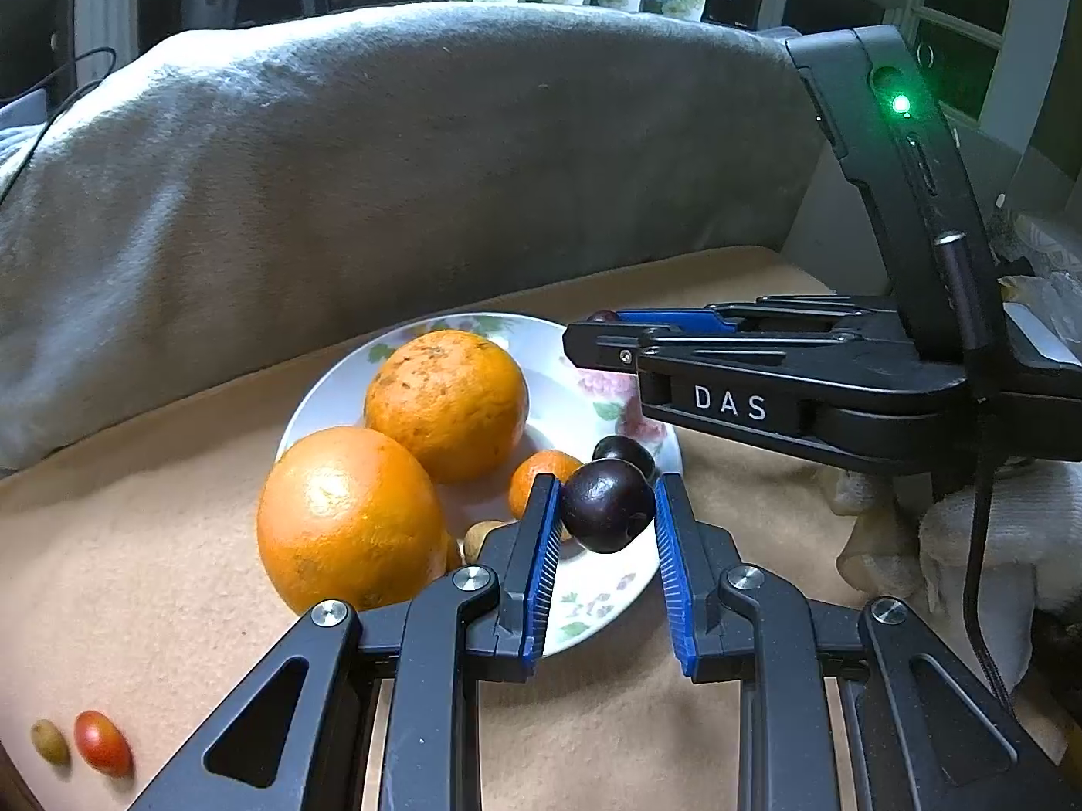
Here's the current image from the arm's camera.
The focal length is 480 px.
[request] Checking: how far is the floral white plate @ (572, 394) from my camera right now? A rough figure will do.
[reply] Roughly 24 centimeters
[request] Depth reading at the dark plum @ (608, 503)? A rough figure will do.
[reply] Roughly 11 centimeters
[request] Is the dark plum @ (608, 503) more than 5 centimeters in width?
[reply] No
